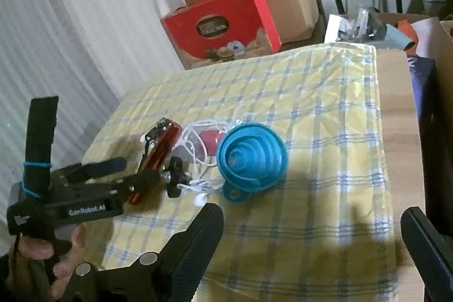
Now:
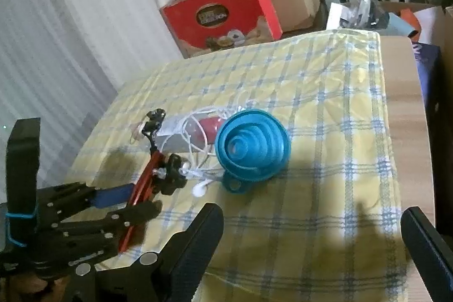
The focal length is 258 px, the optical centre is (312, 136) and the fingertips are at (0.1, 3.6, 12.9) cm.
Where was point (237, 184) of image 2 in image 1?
[237, 194]
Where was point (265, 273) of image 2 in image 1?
[264, 279]
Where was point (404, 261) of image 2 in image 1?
[395, 268]
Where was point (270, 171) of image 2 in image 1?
[269, 182]
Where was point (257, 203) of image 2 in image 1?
[256, 213]
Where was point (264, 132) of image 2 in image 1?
[262, 145]
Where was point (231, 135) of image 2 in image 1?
[231, 147]
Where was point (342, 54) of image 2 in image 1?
[339, 68]
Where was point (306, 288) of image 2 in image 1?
[303, 293]
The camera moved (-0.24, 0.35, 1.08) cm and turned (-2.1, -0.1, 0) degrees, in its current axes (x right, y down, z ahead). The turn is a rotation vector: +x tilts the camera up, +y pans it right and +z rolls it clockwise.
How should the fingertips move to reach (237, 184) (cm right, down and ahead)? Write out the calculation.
Same point in image 1: (237, 194)
Lens distortion: small
Without the rotation = (237, 194) rotated by (2.1, 0.1, 0) degrees = (238, 184)
Shift in x = 238 - 237 = 1 px, too small to triangulate
Depth by eye ≈ 21.2 cm
Right of the camera ≈ -6.4 cm
Down from the camera ≈ 4.1 cm
Offset = (right, down, depth) - fingertips = (-6.4, 4.1, 21.2) - (0.1, 3.6, 12.9) = (-6.5, 0.5, 8.3) cm
Would the fingertips close on that exact spot? no
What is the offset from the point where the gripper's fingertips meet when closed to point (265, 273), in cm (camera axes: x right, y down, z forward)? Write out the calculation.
Same point in image 1: (264, 279)
Lens distortion: too large to triangulate
Depth by eye ≈ 16.6 cm
Right of the camera ≈ -3.4 cm
Down from the camera ≈ 9.9 cm
Offset = (right, down, depth) - fingertips = (-3.4, 9.9, 16.6) - (0.1, 3.6, 12.9) = (-3.5, 6.3, 3.7) cm
Would the fingertips close on that exact spot? no
